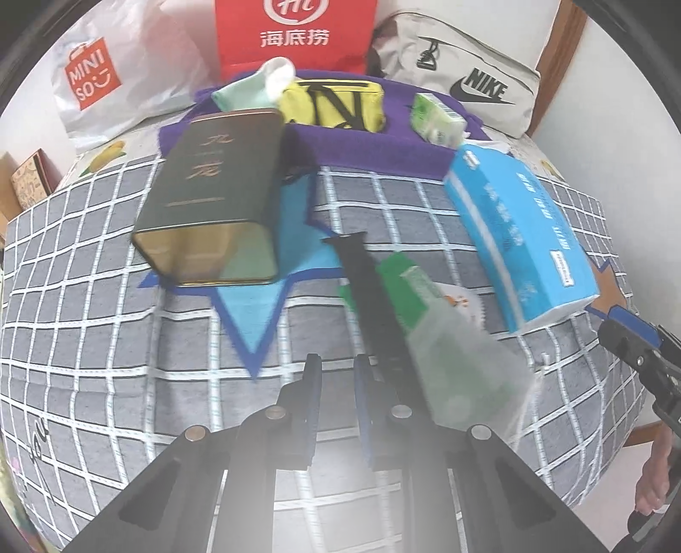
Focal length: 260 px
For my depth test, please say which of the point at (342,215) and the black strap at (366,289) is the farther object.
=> the point at (342,215)
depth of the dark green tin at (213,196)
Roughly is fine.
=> 11 cm
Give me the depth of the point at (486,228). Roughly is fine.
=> 18 cm
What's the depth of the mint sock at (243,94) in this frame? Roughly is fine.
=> 19 cm
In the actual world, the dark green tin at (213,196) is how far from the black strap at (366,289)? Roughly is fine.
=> 10 cm
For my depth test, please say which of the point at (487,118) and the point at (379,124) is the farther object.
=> the point at (487,118)
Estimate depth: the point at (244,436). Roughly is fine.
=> 6 cm
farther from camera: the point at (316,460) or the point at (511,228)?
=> the point at (511,228)
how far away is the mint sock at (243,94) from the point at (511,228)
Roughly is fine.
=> 27 cm
